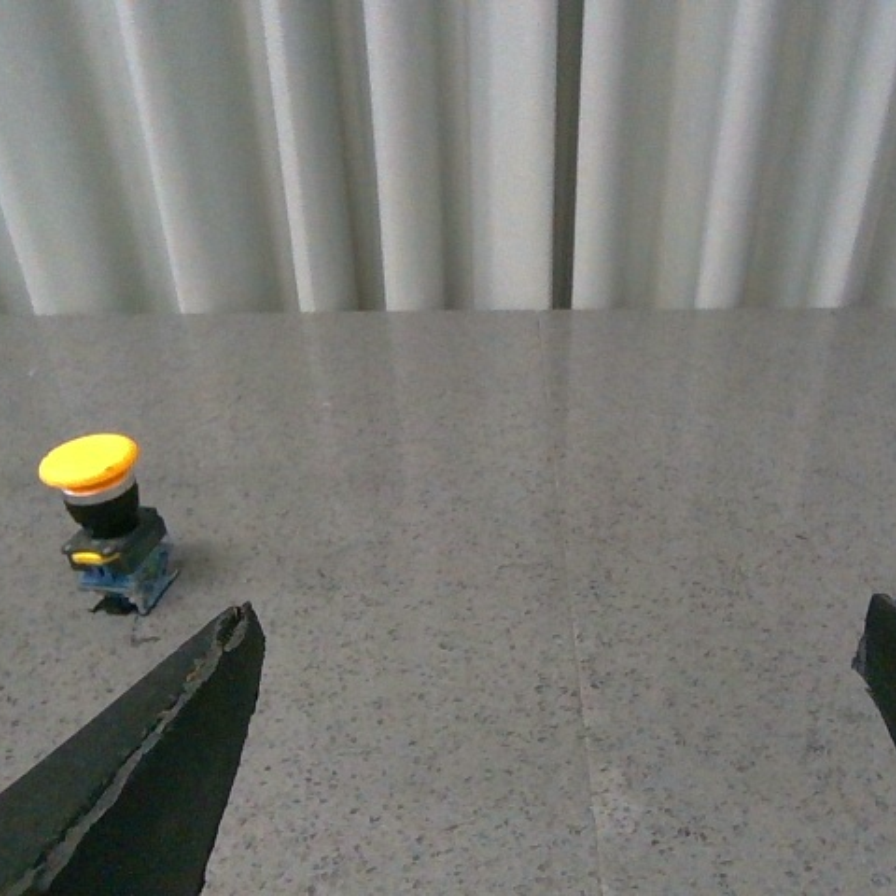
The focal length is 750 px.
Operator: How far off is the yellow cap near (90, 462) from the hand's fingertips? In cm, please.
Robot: 26.9 cm
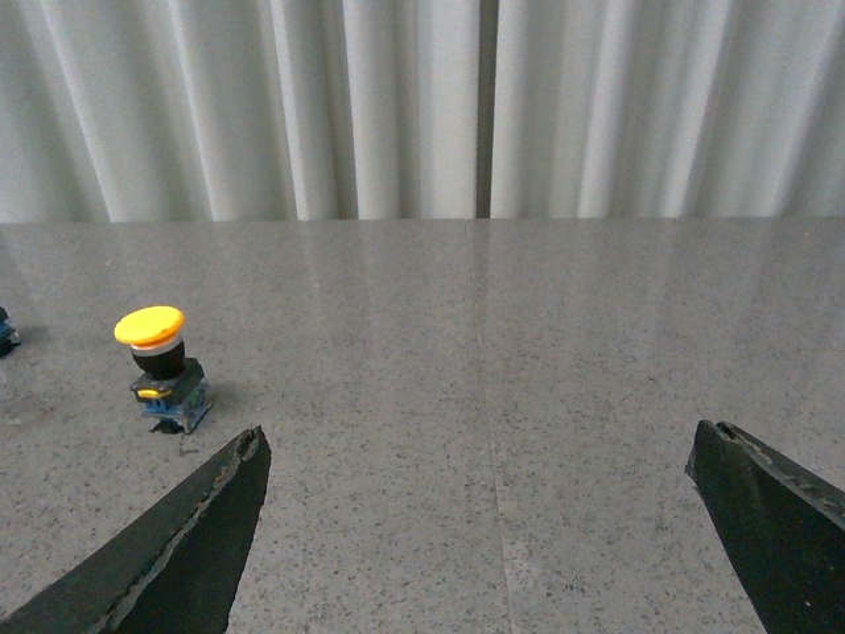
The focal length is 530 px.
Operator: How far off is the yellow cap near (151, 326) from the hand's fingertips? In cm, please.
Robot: 26.8 cm
